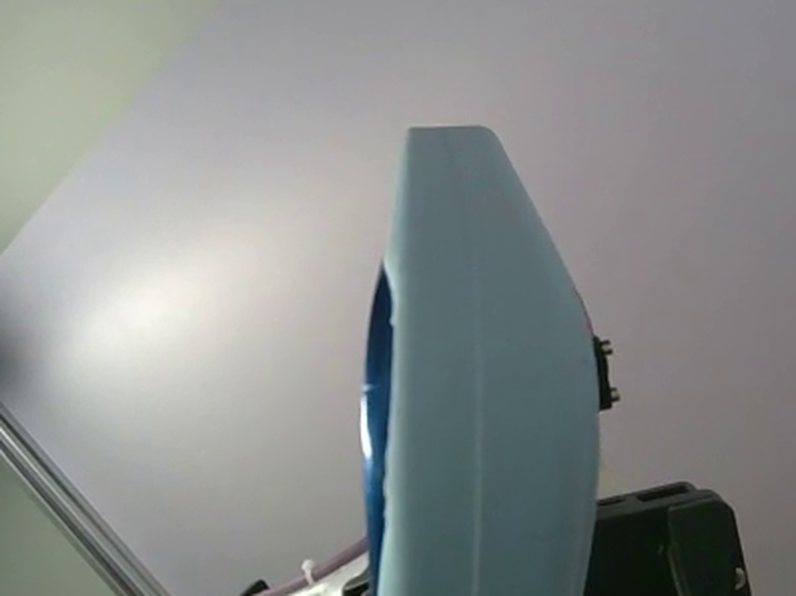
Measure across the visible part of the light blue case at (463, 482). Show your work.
Actual span ≈ 1.6 cm
Edge pixels: (367, 482), (594, 482)
Span in the image = 594 - 367 = 227 px
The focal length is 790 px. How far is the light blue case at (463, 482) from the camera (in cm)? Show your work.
Distance from the camera = focal length × actual span / span in the image = 790 × 1.6 / 227 = 5.6 cm
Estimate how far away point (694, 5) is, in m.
0.73
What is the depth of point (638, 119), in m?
0.75
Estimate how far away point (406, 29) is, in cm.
77.9
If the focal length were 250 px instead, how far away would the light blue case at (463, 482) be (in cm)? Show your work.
Distance from the camera = focal length × actual span / span in the image = 250 × 1.6 / 227 = 1.8 cm
